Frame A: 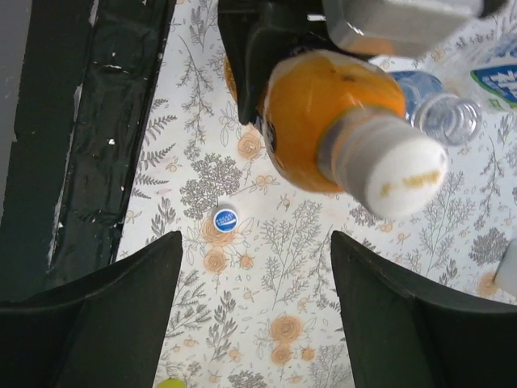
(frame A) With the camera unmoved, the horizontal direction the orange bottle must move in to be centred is left.
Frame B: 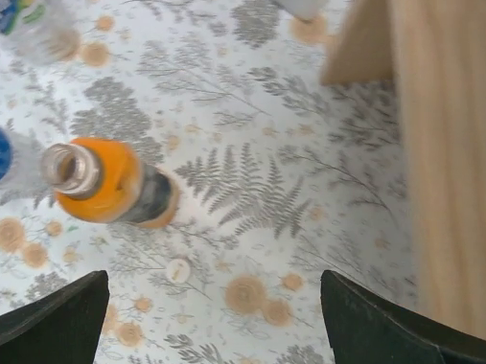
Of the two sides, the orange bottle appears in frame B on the left.
